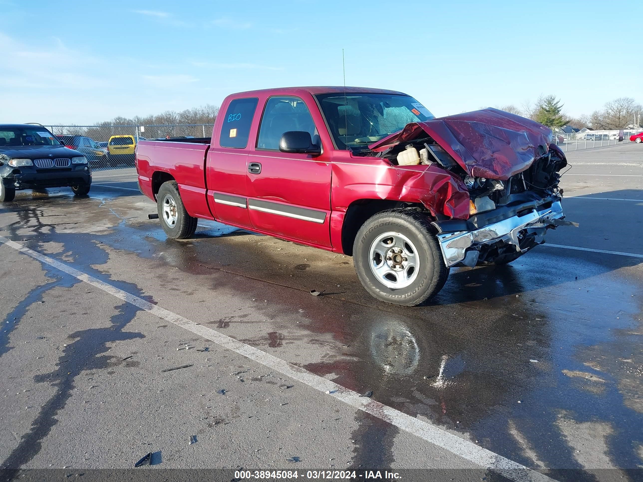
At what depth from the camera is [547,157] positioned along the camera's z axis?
5266mm

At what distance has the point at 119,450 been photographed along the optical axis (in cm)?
263

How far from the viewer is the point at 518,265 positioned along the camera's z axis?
5.98m

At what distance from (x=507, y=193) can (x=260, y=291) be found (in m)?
2.50

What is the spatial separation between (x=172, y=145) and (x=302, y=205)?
9.23 feet

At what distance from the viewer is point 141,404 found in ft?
10.1

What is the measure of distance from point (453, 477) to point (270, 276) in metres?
3.58

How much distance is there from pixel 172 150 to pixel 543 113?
6551 centimetres

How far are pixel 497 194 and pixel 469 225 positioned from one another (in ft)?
1.73

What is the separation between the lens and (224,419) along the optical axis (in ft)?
9.48

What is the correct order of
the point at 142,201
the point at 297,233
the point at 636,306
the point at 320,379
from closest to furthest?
1. the point at 320,379
2. the point at 636,306
3. the point at 297,233
4. the point at 142,201

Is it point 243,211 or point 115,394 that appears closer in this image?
point 115,394

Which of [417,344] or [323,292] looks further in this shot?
[323,292]

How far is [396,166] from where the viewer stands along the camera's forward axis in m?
4.38

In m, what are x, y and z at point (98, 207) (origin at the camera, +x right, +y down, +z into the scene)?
(-4.77, -0.72, 11.30)

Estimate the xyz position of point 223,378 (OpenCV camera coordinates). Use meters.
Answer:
(-0.63, 0.88, 3.37)

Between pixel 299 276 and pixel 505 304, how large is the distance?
2.14 metres

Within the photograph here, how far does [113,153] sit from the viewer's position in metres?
25.7

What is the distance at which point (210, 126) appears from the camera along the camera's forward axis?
25484 millimetres

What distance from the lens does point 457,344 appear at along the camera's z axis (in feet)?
12.6

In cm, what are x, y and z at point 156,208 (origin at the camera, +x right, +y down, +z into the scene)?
(-332, -66, 1061)

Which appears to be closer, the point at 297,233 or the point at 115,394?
the point at 115,394

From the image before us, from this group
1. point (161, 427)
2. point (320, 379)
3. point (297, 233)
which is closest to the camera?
point (161, 427)
